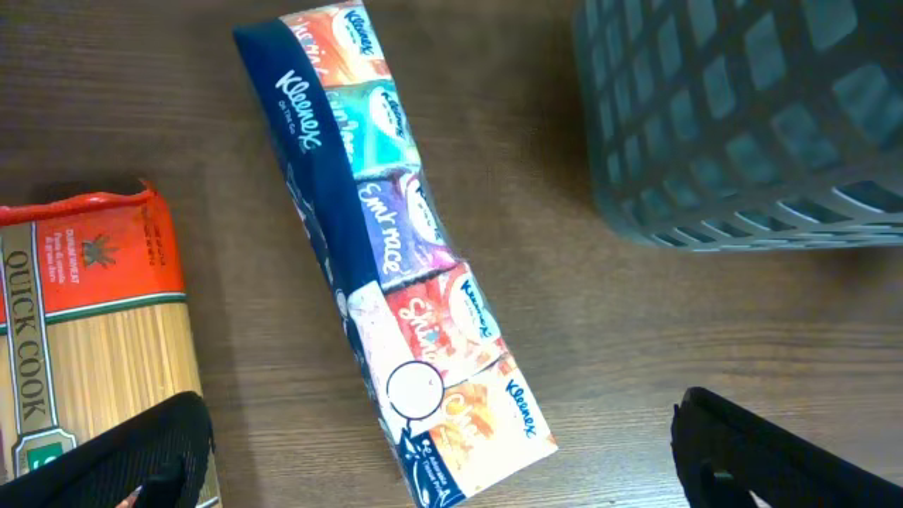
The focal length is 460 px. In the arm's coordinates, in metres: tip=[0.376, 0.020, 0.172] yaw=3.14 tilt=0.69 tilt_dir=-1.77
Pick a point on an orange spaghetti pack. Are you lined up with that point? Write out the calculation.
Orange spaghetti pack: at (99, 360)
Going straight down, the gripper lands at: (407, 382)
Gap right in the picture ~ -0.146 m
Gap up in the picture ~ 0.008 m
Picture right, in the arm's axes = (cos(yaw), sin(yaw)) = (cos(3.14), sin(3.14)) = (-1.000, 0.002)
Picture up, in the arm's axes = (-sin(yaw), cos(yaw)) = (-0.002, -1.000)
Move = gap right * picture right + gap up * picture up = -0.146 * (-1.000, 0.002) + 0.008 * (-0.002, -1.000) = (0.146, -0.008) m
Goal = tip + move = (0.376, 0.020) + (0.146, -0.008) = (0.522, 0.012) m
Distance to move = sqrt(0.146**2 + (-0.008)**2) = 0.146 m
Lined up (within 0.02 m)? 0.146 >= 0.02, so no
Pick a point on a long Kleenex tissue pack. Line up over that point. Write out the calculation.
Long Kleenex tissue pack: at (462, 422)
Going straight down, the gripper lands at: (407, 382)
Gap right in the picture ~ 0.026 m
Gap up in the picture ~ -0.019 m
Picture right, in the arm's axes = (cos(yaw), sin(yaw)) = (cos(3.14), sin(3.14)) = (-1.000, 0.002)
Picture up, in the arm's axes = (-sin(yaw), cos(yaw)) = (-0.002, -1.000)
Move = gap right * picture right + gap up * picture up = 0.026 * (-1.000, 0.002) + (-0.019) * (-0.002, -1.000) = (-0.026, 0.019) m
Goal = tip + move = (0.376, 0.020) + (-0.026, 0.019) = (0.350, 0.039) m
Distance to move = sqrt((-0.026)**2 + 0.019**2) = 0.032 m
Lined up to begin with (within 0.02 m)? 0.032 >= 0.02, so no
